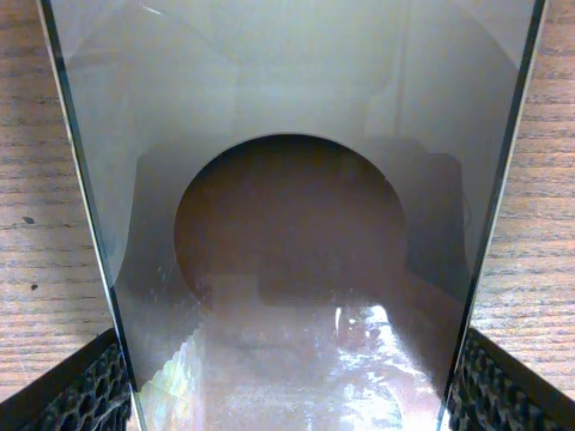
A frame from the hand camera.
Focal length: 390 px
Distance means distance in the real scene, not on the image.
<question>Based on this photo, what's the distance between pixel (x=537, y=67) and pixel (x=440, y=125)?</question>
<answer>0.9 inches.</answer>
<question>For the log: distance between pixel (x=291, y=344) and pixel (x=77, y=275)?</question>
<answer>2.0 inches.</answer>
<question>How far is pixel (x=549, y=304) from where the picture was taken?</question>
<answer>3.7 inches.</answer>
<question>What's the depth to pixel (x=77, y=275)?</question>
<answer>3.5 inches.</answer>
<question>Distance of pixel (x=498, y=144) from the lens?</question>
<answer>2.9 inches.</answer>
<question>Distance, pixel (x=167, y=217) to pixel (x=498, y=144)?</question>
<answer>2.6 inches.</answer>
<question>Pixel (x=440, y=125) is how far from the camera?</question>
<answer>2.8 inches.</answer>
<question>Could you estimate how far pixel (x=537, y=67) is from the camera?</question>
<answer>2.8 inches.</answer>
